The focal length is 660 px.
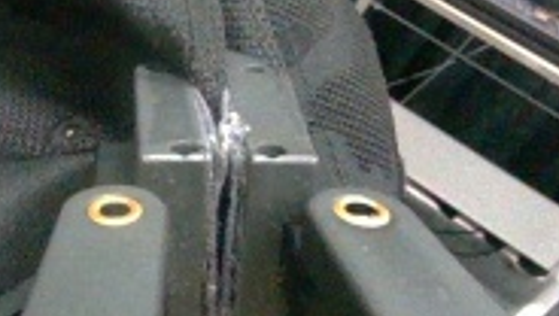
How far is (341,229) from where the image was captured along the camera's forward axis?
7.7 cm

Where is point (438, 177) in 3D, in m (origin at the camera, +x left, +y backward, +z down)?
(-0.407, -1.902, 0.045)

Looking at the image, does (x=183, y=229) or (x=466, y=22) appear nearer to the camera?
(x=183, y=229)

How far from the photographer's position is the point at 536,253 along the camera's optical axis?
1872 millimetres

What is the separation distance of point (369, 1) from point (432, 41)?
0.367 m

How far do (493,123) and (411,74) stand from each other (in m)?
0.272

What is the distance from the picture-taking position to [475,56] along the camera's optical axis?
2.000 m

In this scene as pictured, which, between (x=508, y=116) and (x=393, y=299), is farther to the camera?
(x=508, y=116)

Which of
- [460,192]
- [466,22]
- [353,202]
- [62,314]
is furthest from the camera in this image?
[460,192]

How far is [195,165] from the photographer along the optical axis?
85 mm

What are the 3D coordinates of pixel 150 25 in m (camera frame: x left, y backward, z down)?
(0.021, -0.106, -0.022)

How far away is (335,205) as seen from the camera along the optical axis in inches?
3.20

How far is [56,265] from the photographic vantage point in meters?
0.065

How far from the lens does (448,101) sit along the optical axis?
2.079 meters

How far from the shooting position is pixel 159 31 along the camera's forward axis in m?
0.106

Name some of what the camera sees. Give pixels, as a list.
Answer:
- cap [10,19]

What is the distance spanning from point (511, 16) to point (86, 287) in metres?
1.166
